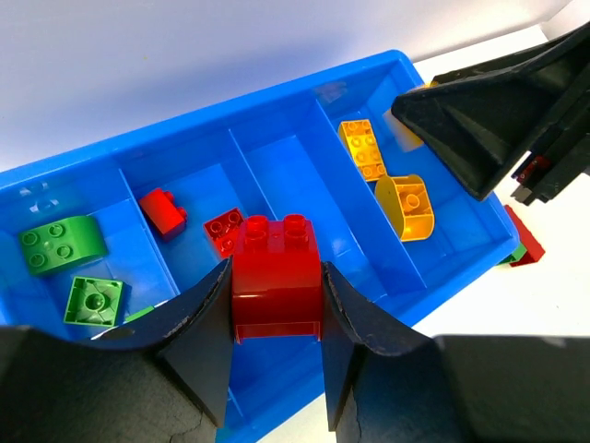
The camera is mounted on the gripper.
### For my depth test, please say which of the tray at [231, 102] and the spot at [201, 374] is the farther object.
The tray at [231, 102]

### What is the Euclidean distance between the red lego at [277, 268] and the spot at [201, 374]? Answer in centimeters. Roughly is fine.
5 centimeters

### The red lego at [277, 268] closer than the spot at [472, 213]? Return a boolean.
True

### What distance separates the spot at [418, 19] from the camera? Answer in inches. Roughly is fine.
14 inches

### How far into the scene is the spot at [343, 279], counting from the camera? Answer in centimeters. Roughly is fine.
12 centimeters

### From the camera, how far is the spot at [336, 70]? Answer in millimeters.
290 millimeters

